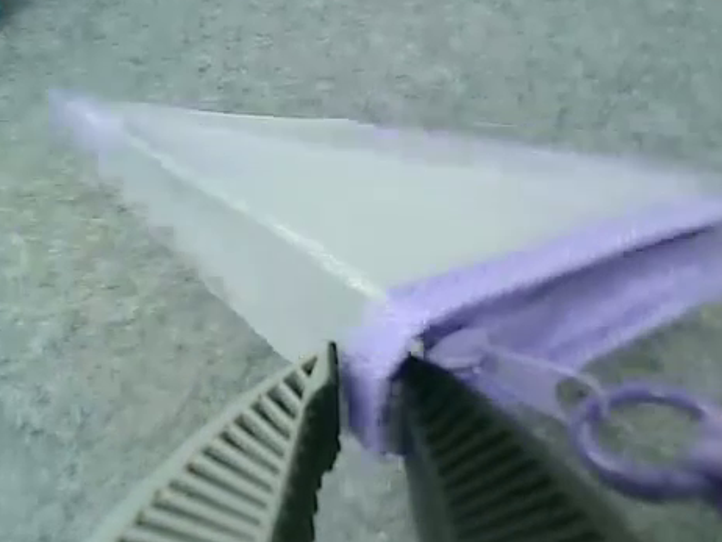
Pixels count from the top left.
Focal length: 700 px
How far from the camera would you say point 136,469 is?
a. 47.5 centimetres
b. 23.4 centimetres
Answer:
b
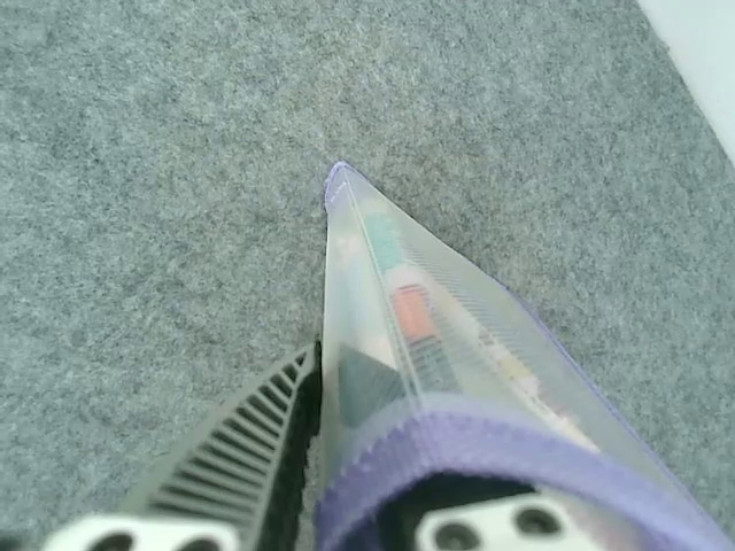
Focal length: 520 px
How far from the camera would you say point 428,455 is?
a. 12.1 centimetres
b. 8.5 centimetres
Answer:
b
